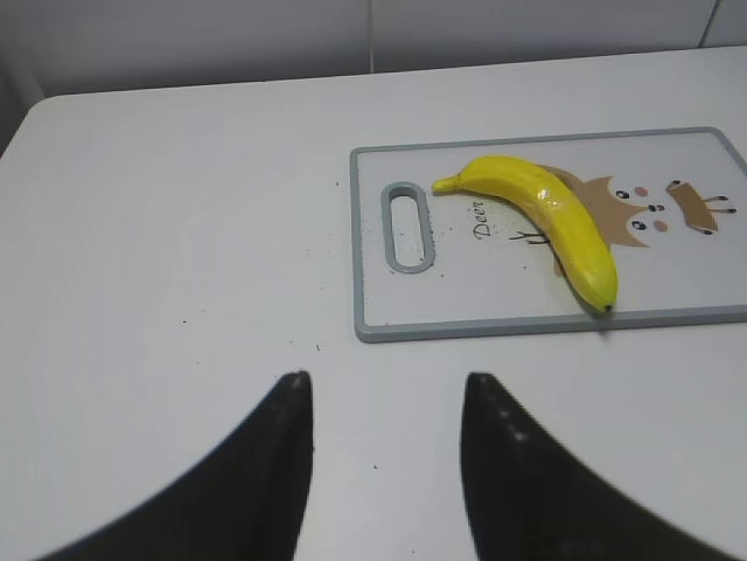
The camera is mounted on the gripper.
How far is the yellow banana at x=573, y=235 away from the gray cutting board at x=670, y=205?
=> Roughly 5 in.
